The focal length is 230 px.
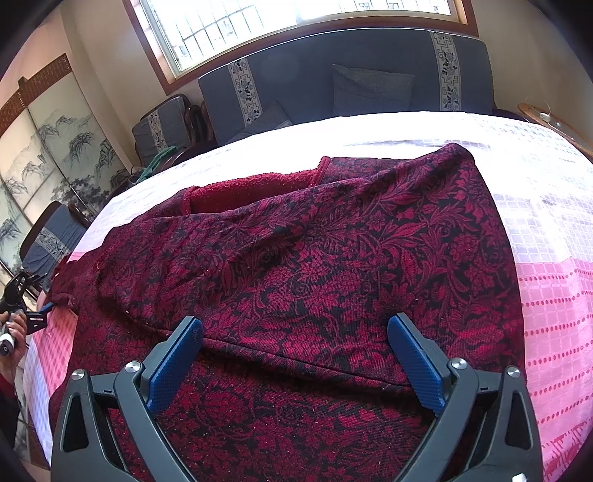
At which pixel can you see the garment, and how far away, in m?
(315,267), 0.137 m

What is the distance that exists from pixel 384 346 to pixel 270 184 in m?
0.169

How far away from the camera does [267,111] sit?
100.5 centimetres

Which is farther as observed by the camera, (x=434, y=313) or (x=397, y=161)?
(x=397, y=161)

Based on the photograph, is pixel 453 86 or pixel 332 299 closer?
pixel 332 299

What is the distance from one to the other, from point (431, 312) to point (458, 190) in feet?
0.264

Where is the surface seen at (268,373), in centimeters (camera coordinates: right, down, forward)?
(-1.4, 6.3, 10.7)

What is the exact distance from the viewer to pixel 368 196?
14.8 cm

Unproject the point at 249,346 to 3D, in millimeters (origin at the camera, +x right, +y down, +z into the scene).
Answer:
(-24, 50, 112)

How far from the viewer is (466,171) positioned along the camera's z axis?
11.6cm

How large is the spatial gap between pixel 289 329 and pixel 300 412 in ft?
0.146

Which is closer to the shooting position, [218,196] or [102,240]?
[218,196]

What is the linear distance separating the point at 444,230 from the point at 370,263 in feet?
0.162

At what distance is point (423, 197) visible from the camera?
12.8 cm

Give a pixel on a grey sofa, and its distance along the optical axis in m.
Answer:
[302, 77], 0.841 m

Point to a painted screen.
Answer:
(48, 156)

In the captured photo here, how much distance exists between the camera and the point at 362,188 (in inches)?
5.94

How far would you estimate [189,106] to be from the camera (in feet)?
3.672

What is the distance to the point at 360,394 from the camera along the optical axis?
0.088m

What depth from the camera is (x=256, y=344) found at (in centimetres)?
11.2
